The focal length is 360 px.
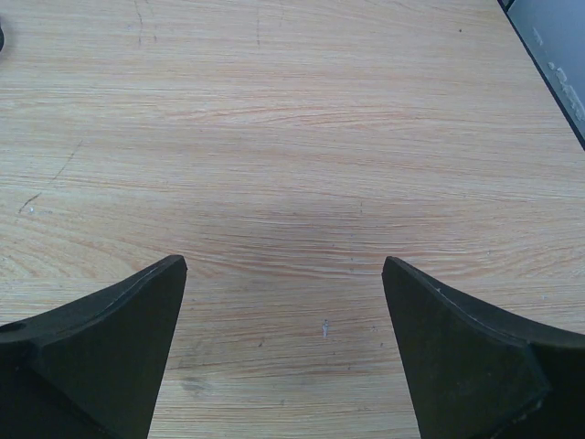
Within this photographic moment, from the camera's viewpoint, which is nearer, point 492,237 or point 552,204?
point 492,237

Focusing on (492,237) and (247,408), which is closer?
(247,408)

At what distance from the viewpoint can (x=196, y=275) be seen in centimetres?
20.7

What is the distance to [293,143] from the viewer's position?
265 millimetres

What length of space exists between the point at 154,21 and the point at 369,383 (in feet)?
1.097

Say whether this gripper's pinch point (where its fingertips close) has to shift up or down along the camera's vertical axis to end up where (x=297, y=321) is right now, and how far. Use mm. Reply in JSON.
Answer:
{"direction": "down", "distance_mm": 38}

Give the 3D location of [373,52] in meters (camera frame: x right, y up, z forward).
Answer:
(0.073, 0.156, 0.330)

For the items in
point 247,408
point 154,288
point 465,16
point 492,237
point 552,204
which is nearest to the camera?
point 154,288

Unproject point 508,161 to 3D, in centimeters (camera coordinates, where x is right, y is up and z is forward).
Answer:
(16.9, 4.8, 28.1)

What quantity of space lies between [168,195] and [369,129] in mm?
158

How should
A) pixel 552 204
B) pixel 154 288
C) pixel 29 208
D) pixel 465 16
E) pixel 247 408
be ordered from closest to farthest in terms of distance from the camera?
pixel 154 288
pixel 247 408
pixel 29 208
pixel 552 204
pixel 465 16

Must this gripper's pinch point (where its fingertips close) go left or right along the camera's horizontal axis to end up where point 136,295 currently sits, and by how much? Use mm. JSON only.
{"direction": "left", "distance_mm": 40}

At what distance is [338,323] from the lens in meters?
0.203

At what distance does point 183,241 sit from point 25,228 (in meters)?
0.092

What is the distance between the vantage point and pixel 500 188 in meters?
0.266

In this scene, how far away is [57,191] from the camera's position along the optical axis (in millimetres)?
223

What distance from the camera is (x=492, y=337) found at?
6.9 centimetres

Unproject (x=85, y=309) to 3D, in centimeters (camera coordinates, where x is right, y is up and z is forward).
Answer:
(-5.2, -2.2, 8.8)

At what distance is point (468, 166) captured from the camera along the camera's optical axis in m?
0.273

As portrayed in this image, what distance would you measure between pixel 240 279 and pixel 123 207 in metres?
0.088

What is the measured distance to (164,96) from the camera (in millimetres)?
273

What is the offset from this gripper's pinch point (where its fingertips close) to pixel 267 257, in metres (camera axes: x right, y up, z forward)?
(-0.011, -0.004, 0.069)

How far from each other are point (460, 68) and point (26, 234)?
1.213 ft

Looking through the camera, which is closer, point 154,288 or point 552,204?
point 154,288

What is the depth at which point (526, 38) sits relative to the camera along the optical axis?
17.33 inches

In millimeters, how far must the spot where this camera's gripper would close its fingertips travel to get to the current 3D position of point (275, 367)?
70

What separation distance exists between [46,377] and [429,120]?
0.977 feet
